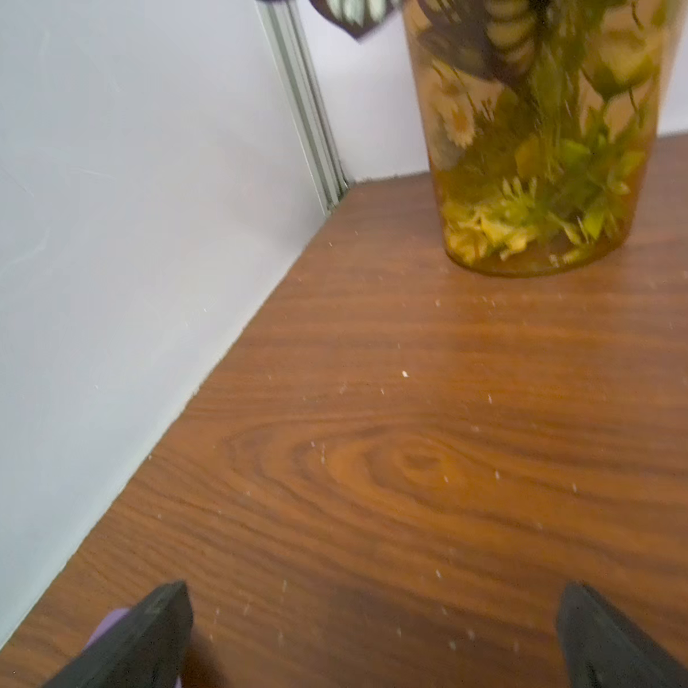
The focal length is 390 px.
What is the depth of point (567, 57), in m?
0.207
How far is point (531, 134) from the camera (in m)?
0.233
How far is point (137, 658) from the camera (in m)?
0.076
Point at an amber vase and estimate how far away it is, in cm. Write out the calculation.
Pixel: (538, 149)
Endpoints: (425, 139), (655, 139)
Size in the image = 655 - 425 = 230 px
Physical size ≈ 14.4 cm
Depth = focal length × physical size / size in the image = 390 × 14.4 / 230 = 24.4 cm
